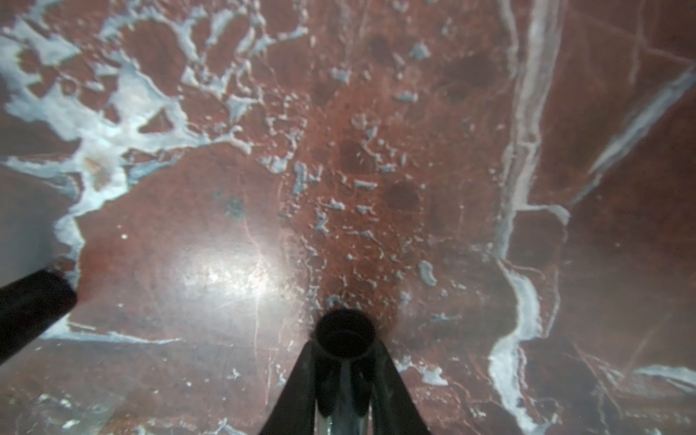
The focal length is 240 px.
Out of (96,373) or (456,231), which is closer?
(456,231)

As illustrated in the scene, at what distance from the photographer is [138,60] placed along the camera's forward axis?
0.218 ft

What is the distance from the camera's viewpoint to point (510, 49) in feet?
0.206

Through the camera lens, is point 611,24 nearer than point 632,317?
Yes

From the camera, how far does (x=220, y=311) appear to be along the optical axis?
0.093 meters

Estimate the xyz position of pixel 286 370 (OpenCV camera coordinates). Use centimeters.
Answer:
(-2.3, 6.0, 10.2)

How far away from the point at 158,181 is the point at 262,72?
46mm

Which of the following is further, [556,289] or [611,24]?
[556,289]

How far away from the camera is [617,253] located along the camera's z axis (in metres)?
0.080

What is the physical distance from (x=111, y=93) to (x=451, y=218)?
106mm

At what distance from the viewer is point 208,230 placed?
0.082m

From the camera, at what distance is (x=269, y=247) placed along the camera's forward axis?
8.4 centimetres

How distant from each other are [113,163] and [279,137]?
2.09 inches

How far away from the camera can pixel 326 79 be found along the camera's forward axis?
0.218ft

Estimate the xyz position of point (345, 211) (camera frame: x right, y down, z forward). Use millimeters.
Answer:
(1, -1, 78)

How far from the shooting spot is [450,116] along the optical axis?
68mm

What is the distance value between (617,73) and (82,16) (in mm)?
140

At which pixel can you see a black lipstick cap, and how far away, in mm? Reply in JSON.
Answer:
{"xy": [345, 325], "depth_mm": 91}
